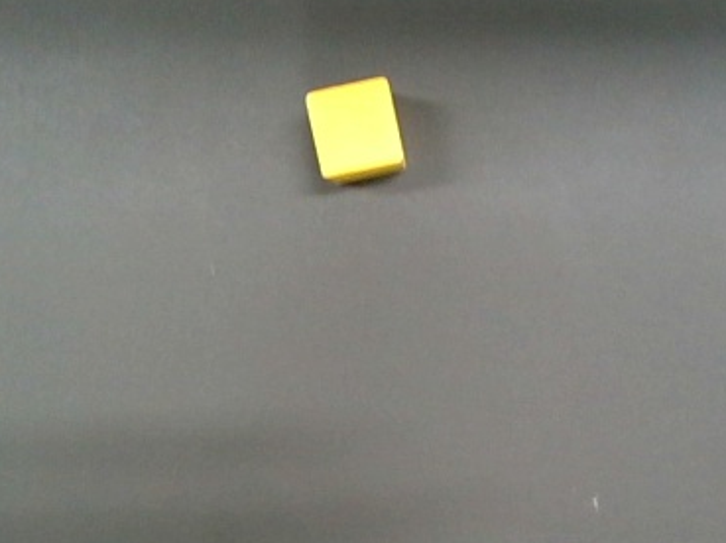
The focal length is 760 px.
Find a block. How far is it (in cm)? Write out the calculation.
Pixel: (355, 130)
Edge pixels: (311, 141), (399, 123)
Size in the image = √((399 − 311)² + (141 − 123)²) = 90 px
Real size ≈ 5.4 cm
Distance = focal length × real size ÷ size in the image = 760 × 5.4 ÷ 90 = 45.6 cm
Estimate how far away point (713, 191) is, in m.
0.504
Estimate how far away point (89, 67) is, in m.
0.493
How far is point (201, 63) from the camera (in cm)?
49.2
